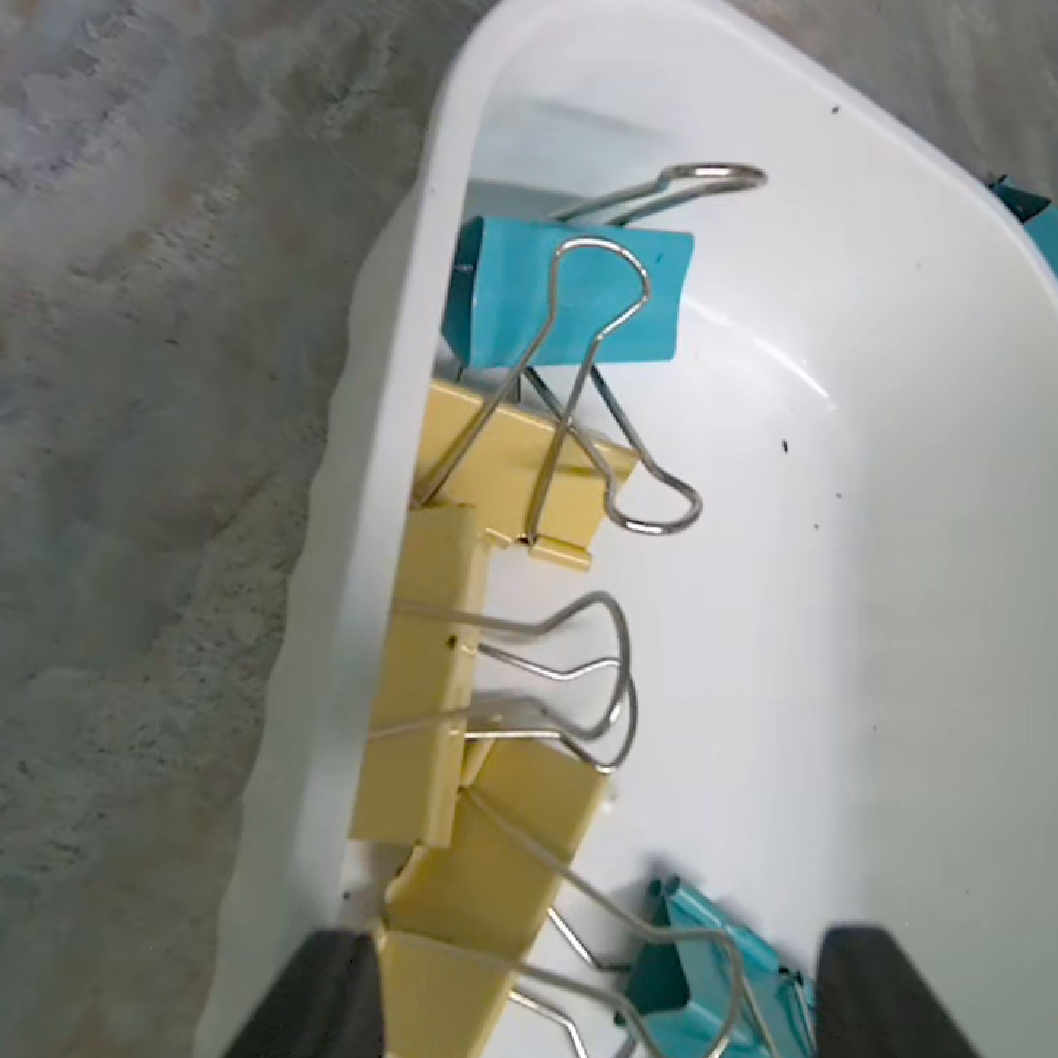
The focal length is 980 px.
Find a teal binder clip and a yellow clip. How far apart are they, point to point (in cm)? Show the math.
Teal binder clip: pixel (685, 993), depth ≈ 17.9 cm
Yellow clip: pixel (472, 895), depth ≈ 16.1 cm
Gap across the image ≈ 4.4 cm
Depth gap = 17.9 − 16.1 = 1.8 cm
Total distance = √(gap across the image² + depth gap²) = √(4.4² + 1.8²) = 4.8 cm
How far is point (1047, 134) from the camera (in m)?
0.37
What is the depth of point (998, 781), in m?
0.21
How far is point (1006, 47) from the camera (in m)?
0.37
